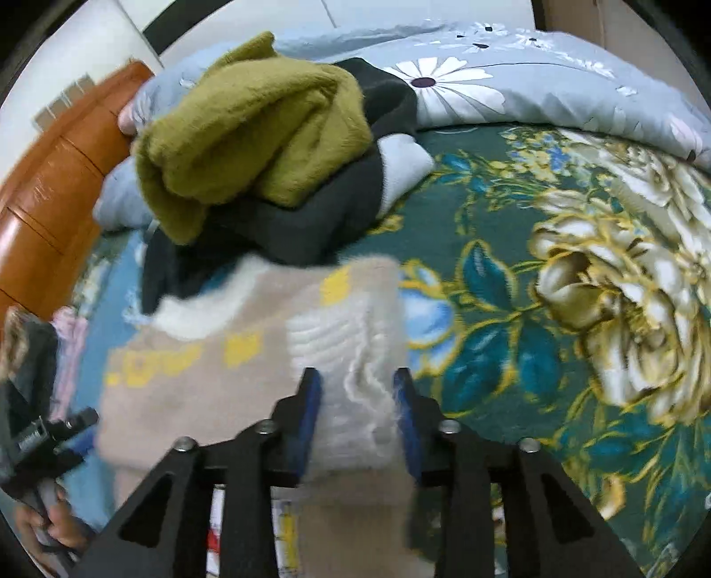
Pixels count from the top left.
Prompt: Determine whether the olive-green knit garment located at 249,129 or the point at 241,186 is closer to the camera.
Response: olive-green knit garment located at 249,129

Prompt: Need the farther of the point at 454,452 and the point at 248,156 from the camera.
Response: point at 248,156

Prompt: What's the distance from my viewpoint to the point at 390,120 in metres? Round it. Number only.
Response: 0.21

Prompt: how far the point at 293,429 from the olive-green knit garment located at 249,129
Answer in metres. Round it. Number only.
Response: 0.20

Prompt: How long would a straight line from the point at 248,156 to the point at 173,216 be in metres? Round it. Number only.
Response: 0.08

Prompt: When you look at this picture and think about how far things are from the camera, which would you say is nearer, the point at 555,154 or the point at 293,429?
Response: point at 293,429

